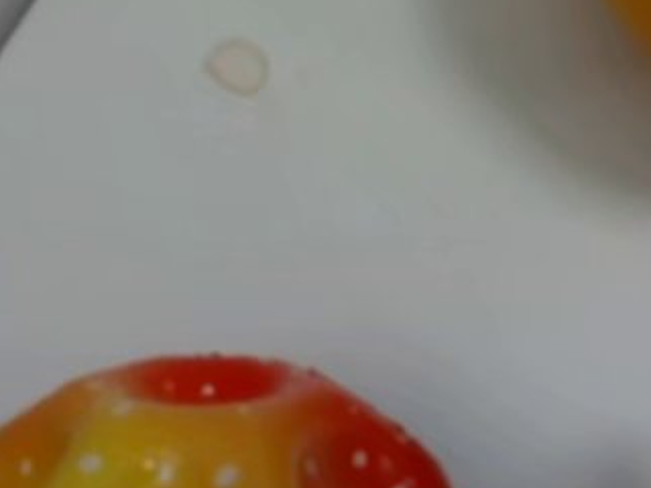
> what's the real distance the spot at (57, 59) to the spot at (198, 163)
(in inches) Roughly is fine.
1 in
> Find the depth of the spot at (57, 59).
A. 13 in B. 7 in
B. 7 in
> So is the spot at (243, 112) further from the camera than 8.9 in, would you say?
A. No B. Yes
A. No
> Give me the direct distance from the spot at (259, 110) to the spot at (194, 259). (in inches) Roughly is fine.
1 in
> Report the point-to-point distance between the spot at (157, 293) and the spot at (243, 112).
A. 2 in B. 1 in
B. 1 in
> Could you estimate how far the spot at (157, 293) is from the camera?
A. 4 in B. 7 in
B. 7 in
